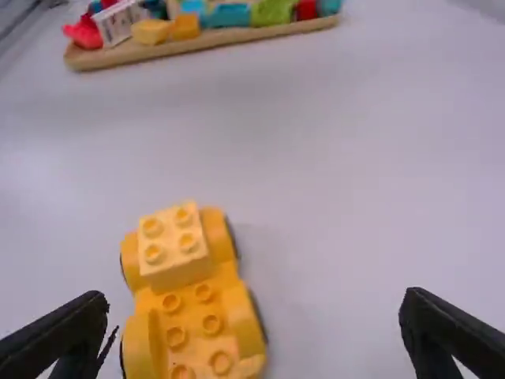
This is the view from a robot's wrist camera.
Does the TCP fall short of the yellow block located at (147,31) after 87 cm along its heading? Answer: no
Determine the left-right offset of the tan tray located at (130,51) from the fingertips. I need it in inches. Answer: Estimate: 6.5 in left.
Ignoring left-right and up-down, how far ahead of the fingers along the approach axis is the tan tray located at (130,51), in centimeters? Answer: Around 37.8 cm to go.
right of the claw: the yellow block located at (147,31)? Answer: no
